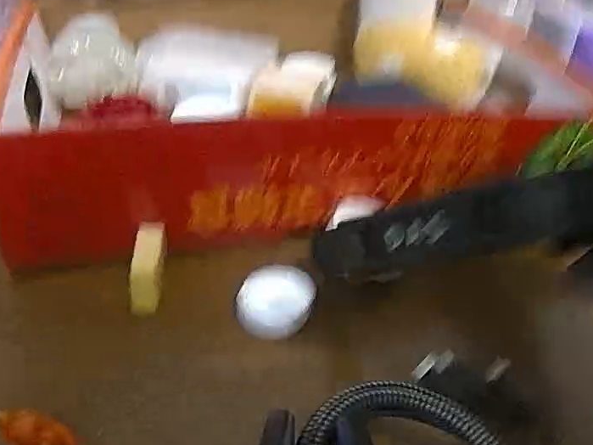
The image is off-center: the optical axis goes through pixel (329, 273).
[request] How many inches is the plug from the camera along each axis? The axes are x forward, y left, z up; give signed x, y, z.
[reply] 9.4, -2.2, -1.6
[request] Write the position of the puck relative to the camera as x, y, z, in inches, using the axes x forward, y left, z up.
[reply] 10.0, 0.6, -0.5
